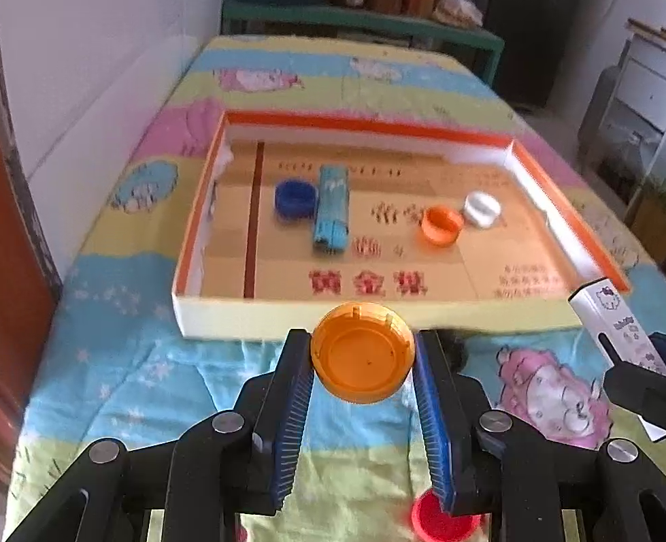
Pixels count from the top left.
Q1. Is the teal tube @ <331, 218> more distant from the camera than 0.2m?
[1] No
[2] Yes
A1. 2

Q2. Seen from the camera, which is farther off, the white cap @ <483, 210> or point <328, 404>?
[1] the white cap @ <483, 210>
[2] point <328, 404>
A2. 1

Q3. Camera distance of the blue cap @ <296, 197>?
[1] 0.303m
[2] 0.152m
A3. 1

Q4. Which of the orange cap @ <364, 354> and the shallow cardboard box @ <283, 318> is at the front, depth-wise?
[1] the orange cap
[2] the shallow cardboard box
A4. 1

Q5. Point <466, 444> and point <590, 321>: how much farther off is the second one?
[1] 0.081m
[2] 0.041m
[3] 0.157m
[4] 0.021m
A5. 1

